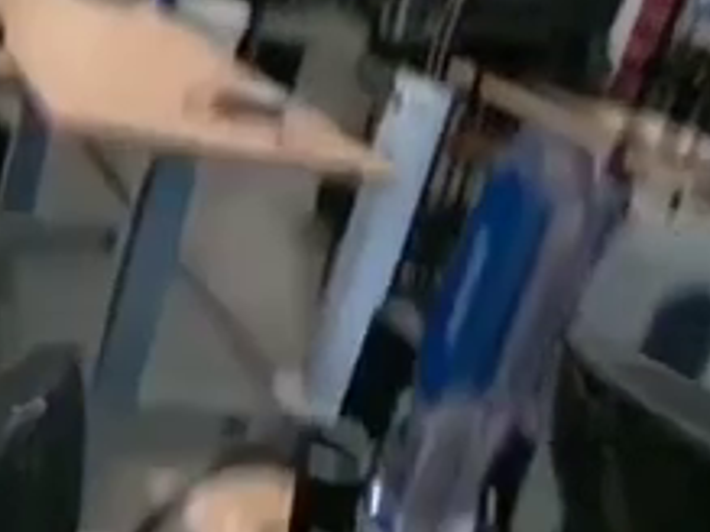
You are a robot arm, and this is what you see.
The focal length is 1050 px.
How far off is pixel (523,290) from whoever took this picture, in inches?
about 9.6 inches

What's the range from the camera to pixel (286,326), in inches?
about 128.6 inches

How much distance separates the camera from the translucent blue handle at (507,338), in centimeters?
about 24.8 centimeters

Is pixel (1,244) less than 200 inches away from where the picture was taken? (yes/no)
yes

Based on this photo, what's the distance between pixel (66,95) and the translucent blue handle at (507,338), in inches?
about 72.6 inches

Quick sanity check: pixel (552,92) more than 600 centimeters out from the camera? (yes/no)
no

